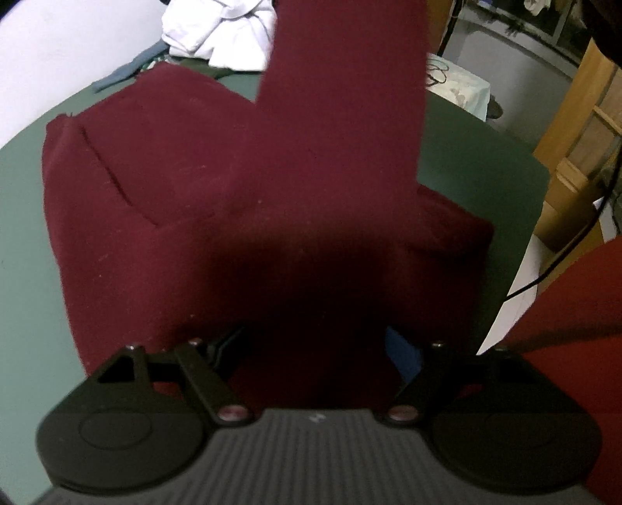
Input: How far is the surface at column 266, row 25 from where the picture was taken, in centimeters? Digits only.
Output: 38.1
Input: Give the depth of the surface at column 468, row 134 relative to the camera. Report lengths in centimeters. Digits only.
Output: 34.5
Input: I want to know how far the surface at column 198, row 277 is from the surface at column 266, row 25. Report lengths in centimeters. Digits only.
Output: 47.2
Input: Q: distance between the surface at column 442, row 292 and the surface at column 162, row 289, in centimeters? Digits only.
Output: 18.6
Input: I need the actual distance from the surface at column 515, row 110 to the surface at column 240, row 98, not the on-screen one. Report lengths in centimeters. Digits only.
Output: 255.5
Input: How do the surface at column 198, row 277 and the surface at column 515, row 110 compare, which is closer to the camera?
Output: surface at column 198, row 277
